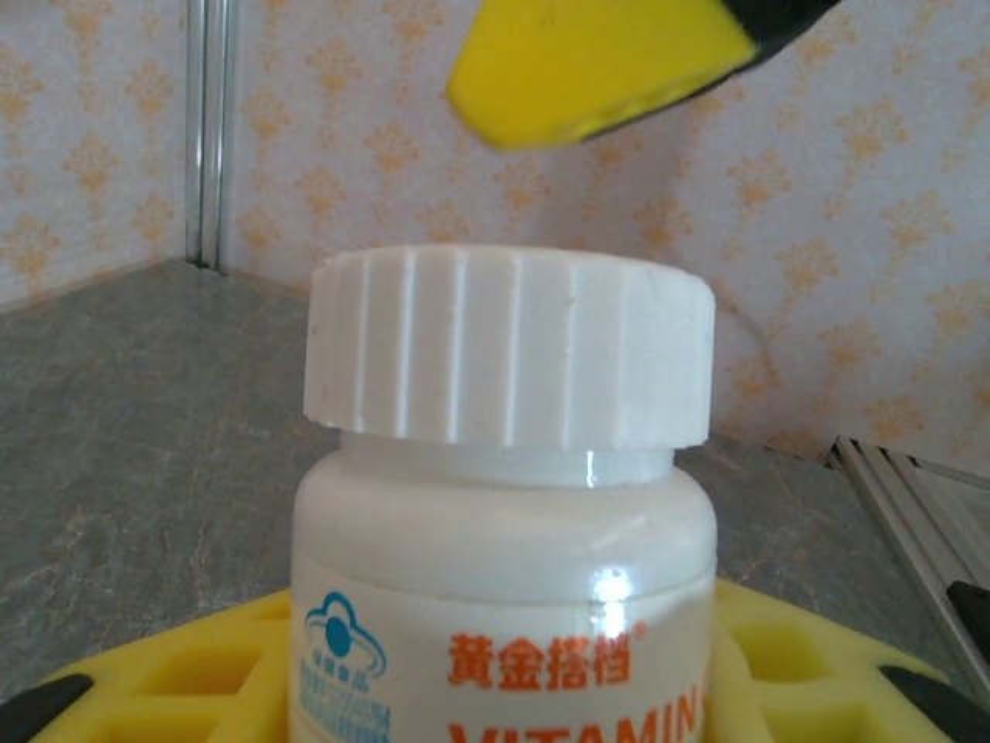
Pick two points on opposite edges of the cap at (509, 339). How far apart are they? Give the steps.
Real span ≈ 1.7 cm
Endpoints: (504, 446), (515, 247)
Span in pixels = √((515 - 504)² + (446 - 247)²) = 199 px
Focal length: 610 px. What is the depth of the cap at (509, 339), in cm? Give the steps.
Depth = focal length · real span / span in pixels = 610 · 1.7 / 199 = 5.2 cm
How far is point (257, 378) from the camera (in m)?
0.471
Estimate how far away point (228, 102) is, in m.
0.632
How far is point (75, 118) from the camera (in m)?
0.505
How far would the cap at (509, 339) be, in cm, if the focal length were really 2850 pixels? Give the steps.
Depth = focal length · real span / span in pixels = 2850 · 1.7 / 199 = 24.3 cm
